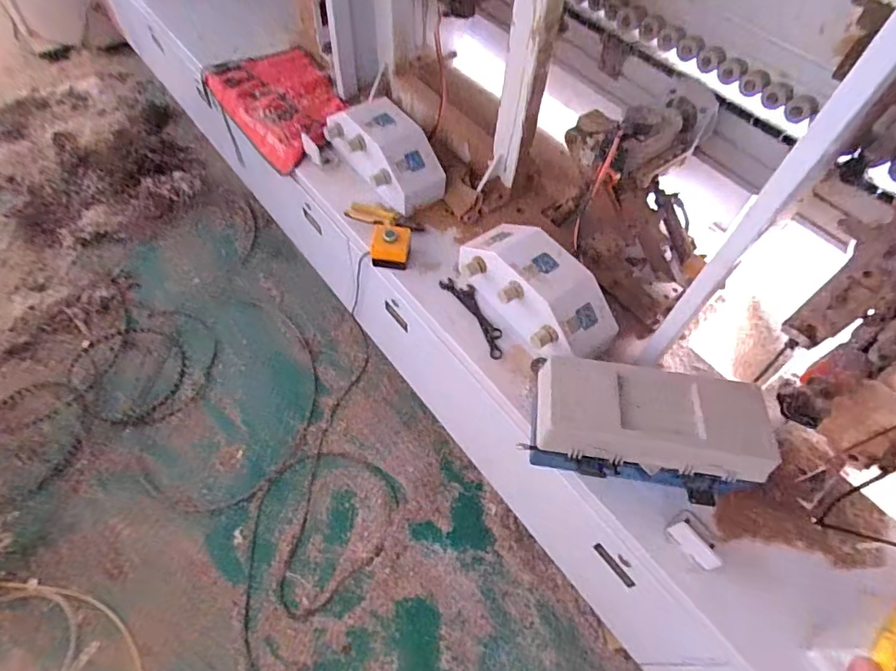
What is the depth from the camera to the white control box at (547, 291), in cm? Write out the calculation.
Opposite edges: (479, 235), (599, 354)
Actual size across the line of sight ≈ 33.7 cm
Size in pixels = √((599 − 479)² + (354 − 235)²) = 169 px
Focal length ≈ 500 px
Distance = focal length × actual size ÷ size in pixels = 500 × 33.7 ÷ 169 = 99.7 cm
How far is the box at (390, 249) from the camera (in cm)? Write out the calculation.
Opposite edges: (389, 224), (389, 268)
Actual size across the line of sight ≈ 9.5 cm
Size in pixels = 268 − 224 = 44 px
Distance = focal length × actual size ÷ size in pixels = 500 × 9.5 ÷ 44 = 108.0 cm
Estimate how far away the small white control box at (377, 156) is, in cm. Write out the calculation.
Opposite edges: (348, 107), (436, 202)
Actual size across the line of sight ≈ 31.1 cm
Size in pixels = √((436 − 348)² + (202 − 107)²) = 129 px
Distance = focal length × actual size ÷ size in pixels = 500 × 31.1 ÷ 129 = 120.5 cm
